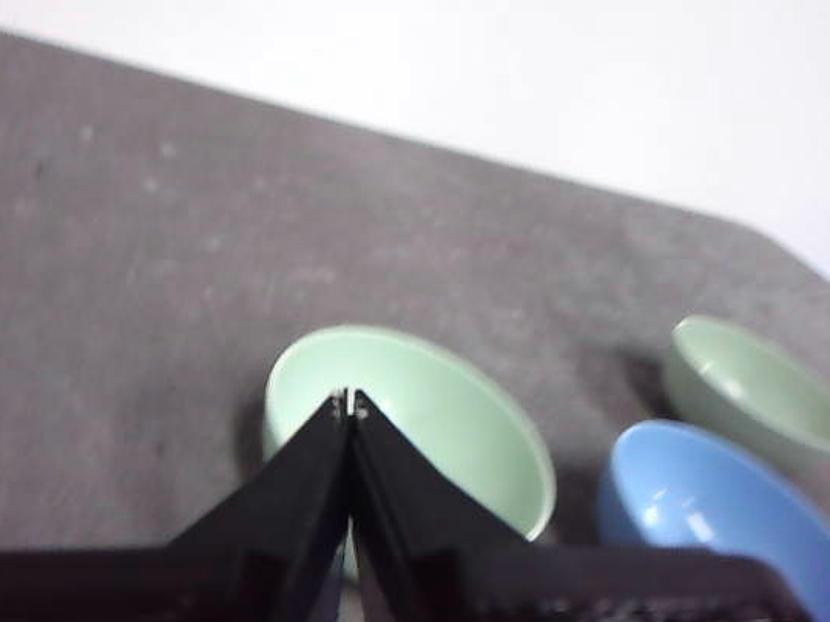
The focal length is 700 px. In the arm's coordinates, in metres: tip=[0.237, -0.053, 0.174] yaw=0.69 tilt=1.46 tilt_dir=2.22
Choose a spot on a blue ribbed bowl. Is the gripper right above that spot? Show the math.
Blue ribbed bowl: at (707, 511)
Spot straight below the gripper: below the image
Gap right in the image: about 0.276 m
Gap up in the image: about 0.198 m
Image right, in the arm's axes = (cos(yaw), sin(yaw)) = (cos(0.69), sin(0.69)) = (0.771, 0.637)
Image up, in the arm's axes = (-sin(yaw), cos(yaw)) = (-0.637, 0.771)
Move = gap right * image right + gap up * image up = 0.276 * (0.771, 0.637) + 0.198 * (-0.637, 0.771) = (0.087, 0.328) m
Goal = tip + move = (0.237, -0.053) + (0.087, 0.328) = (0.324, 0.275) m
Length of the move = sqrt(0.087^2 + 0.328^2) = 0.339 m
Lined up (within 0.02 m)? 0.339 >= 0.02, so no
